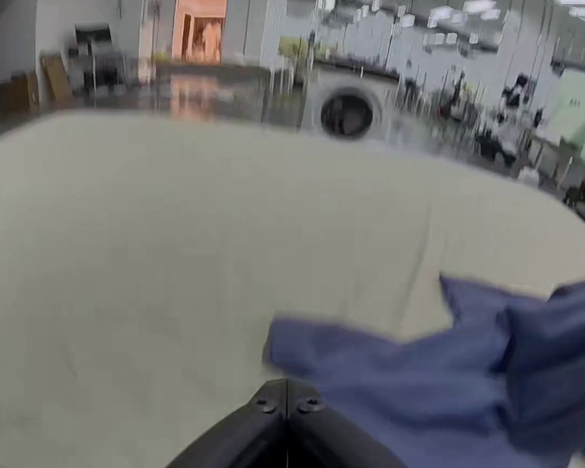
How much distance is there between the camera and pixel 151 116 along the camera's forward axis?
92.0 cm

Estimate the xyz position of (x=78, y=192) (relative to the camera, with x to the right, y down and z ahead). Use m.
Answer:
(-0.377, -0.077, 0.457)

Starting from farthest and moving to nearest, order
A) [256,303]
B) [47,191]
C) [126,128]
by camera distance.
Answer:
[126,128]
[47,191]
[256,303]

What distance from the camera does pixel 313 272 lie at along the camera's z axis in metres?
0.376

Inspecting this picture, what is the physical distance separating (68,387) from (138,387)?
66 mm

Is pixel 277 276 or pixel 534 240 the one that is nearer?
pixel 277 276

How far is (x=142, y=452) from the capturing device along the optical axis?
17.0 cm

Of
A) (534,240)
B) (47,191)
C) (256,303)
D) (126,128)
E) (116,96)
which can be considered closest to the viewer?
(256,303)

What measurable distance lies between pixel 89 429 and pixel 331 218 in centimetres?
43.2

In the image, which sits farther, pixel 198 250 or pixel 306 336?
pixel 198 250

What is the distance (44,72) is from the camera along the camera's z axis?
3.445 metres

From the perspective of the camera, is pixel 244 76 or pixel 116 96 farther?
pixel 116 96

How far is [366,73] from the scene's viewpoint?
1.761 meters

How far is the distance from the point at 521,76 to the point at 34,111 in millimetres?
7383

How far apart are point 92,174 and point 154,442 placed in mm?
526

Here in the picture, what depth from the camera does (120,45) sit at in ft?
15.818

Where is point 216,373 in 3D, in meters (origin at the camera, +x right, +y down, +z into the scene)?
(-0.065, 0.120, 0.241)

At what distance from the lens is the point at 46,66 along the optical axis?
11.192ft

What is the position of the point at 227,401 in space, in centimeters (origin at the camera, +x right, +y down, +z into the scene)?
(-5.2, 13.5, 22.1)

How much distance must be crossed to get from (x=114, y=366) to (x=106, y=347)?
24 millimetres

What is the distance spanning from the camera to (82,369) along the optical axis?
0.211 m

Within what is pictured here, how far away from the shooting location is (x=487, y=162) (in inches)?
159.29

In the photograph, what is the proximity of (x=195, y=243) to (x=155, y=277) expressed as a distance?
7.9 centimetres
